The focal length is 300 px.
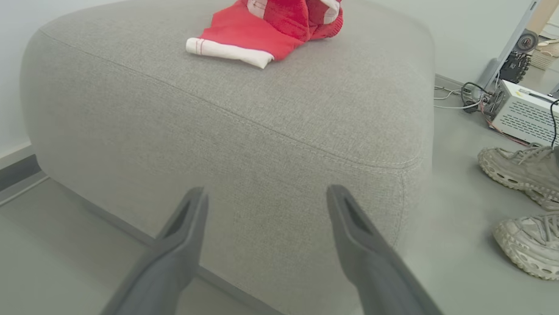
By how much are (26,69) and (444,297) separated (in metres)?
0.774

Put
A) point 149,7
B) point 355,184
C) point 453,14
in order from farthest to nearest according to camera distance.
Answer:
point 453,14
point 149,7
point 355,184

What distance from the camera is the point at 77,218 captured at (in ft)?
1.761

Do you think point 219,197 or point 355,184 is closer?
point 355,184

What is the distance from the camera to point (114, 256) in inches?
19.52

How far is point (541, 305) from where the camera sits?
56.7 centimetres

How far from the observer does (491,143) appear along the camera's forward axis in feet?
3.699

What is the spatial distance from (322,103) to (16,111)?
1.941 ft

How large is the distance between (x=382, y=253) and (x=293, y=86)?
26.9 centimetres

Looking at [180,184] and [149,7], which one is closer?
[180,184]

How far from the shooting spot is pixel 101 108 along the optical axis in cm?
33.8

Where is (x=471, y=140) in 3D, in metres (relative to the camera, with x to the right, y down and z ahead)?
(0.721, -0.062, 1.113)

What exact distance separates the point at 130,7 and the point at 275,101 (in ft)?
0.965

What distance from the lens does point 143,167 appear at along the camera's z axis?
0.345 m

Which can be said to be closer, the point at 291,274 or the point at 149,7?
the point at 291,274

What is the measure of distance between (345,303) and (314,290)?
4.2 cm

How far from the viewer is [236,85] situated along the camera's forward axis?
0.314 m

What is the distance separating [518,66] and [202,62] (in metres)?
1.912

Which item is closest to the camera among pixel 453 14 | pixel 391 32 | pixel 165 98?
pixel 165 98

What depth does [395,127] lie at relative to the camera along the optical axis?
0.315 meters

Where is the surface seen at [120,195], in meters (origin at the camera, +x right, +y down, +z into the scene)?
(-0.214, 0.051, 0.390)

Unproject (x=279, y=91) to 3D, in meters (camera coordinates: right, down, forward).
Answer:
(0.001, -0.069, 0.314)

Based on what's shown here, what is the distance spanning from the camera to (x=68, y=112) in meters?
0.362
